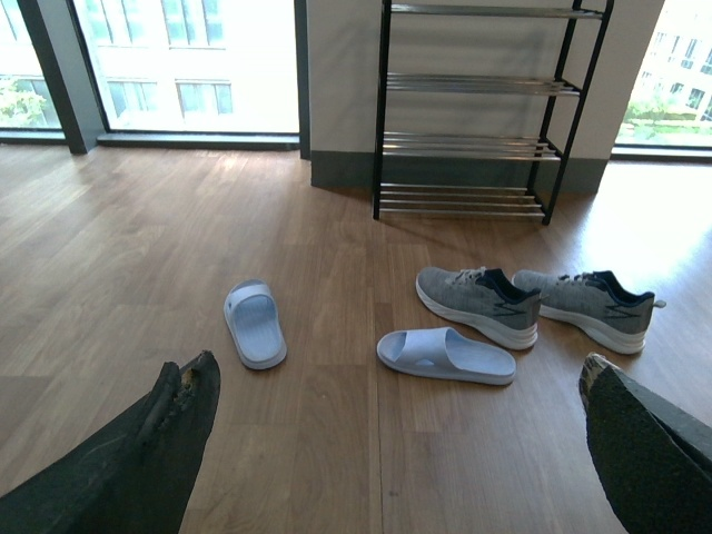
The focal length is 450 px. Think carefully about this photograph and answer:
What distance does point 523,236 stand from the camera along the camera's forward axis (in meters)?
1.156

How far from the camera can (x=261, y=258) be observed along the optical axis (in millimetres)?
1046

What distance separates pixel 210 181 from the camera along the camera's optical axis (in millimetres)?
1458

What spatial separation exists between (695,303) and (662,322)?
125 mm

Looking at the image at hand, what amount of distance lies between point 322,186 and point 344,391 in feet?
2.806

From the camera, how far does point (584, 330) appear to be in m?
0.838

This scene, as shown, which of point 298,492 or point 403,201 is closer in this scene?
point 298,492

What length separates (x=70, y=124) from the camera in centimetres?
168.4

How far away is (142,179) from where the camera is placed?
1470 millimetres

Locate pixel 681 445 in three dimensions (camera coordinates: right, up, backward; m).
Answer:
(0.053, -0.028, -0.072)

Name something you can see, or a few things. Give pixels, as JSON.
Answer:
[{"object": "grey-skirted wall", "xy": [346, 167]}]

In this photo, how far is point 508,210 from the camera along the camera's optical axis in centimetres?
127.7

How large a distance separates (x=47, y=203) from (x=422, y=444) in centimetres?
130.1

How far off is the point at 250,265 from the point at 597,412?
97.8 centimetres

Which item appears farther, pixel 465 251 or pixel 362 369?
pixel 465 251

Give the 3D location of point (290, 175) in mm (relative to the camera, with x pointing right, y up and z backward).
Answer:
(-219, 334, -1510)

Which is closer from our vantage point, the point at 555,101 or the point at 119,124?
the point at 555,101

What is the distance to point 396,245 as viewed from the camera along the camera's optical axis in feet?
3.601
